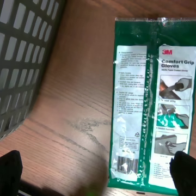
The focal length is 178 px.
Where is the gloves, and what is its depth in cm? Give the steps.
Pixel: (156, 103)
Edges: (112, 103), (194, 107)
Size in pixels = √((194 - 112)² + (107 - 103)²) = 82 px
Physical size ≈ 13.0 cm
Distance from the camera = focal length · physical size / size in pixels = 178 · 13.0 / 82 = 28.2 cm
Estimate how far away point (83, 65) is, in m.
0.324
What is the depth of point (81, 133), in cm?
33.9
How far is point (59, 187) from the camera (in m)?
0.360
